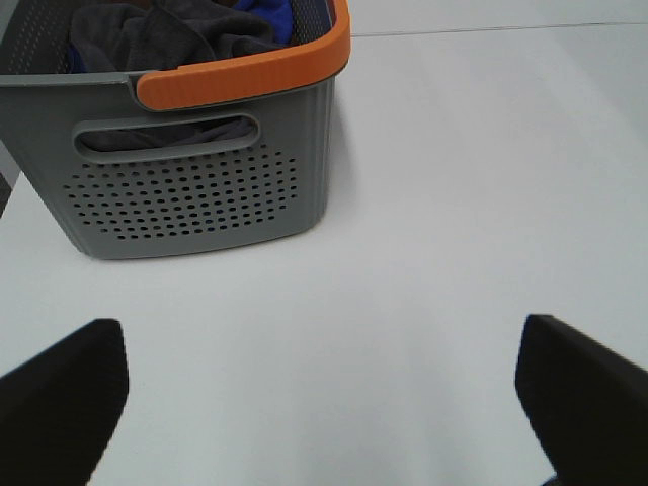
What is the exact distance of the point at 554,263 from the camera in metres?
0.442

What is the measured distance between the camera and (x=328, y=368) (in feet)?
1.236

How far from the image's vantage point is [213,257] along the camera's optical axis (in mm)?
445

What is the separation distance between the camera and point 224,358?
38.1 centimetres

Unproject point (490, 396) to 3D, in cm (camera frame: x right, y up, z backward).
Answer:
(12.1, -12.6, -36.3)

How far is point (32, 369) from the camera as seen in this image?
0.300 feet

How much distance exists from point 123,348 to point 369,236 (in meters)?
0.356

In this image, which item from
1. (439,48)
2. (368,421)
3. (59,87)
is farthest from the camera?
(439,48)

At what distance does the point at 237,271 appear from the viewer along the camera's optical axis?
1.425 feet

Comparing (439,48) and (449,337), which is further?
(439,48)

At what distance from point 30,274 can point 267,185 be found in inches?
8.75

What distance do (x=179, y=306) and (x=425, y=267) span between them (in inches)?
8.33

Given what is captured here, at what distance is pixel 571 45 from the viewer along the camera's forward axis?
26.95 inches

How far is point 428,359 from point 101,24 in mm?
473

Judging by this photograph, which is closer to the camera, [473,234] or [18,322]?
[18,322]

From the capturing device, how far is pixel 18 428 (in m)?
0.080

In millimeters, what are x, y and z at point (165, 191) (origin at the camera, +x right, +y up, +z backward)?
(-117, 22, -373)
